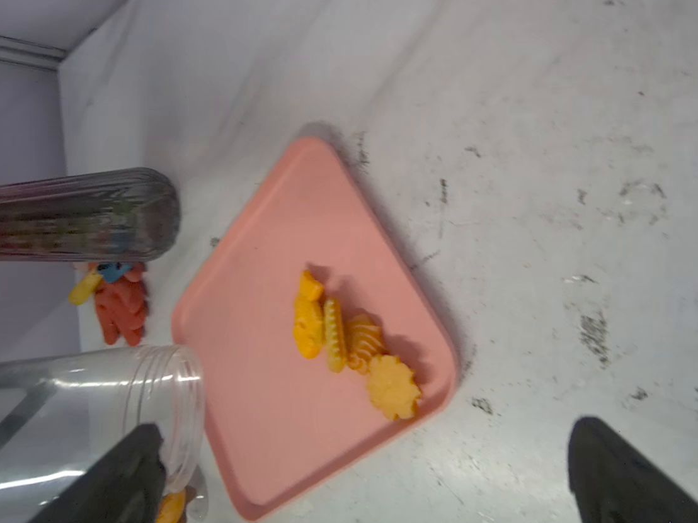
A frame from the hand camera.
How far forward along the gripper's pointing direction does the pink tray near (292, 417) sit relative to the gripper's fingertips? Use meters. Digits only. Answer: 0.20
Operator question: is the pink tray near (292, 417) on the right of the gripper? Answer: No
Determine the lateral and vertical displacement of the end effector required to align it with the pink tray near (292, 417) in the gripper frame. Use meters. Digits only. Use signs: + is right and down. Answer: [-0.07, 0.24]
